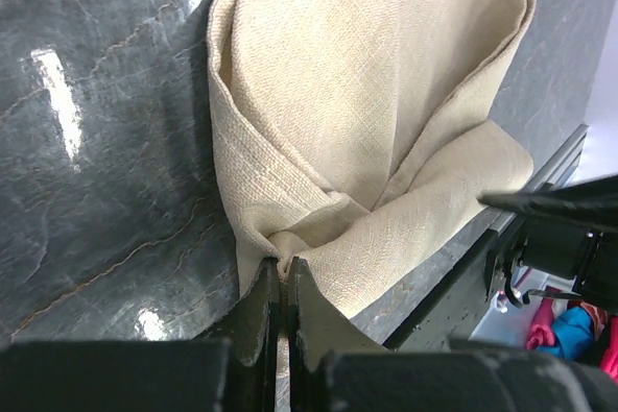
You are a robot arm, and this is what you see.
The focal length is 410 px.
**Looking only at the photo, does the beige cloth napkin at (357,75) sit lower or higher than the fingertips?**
higher

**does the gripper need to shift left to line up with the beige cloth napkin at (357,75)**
no

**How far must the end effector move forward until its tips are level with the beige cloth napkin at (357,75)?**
0.074 m

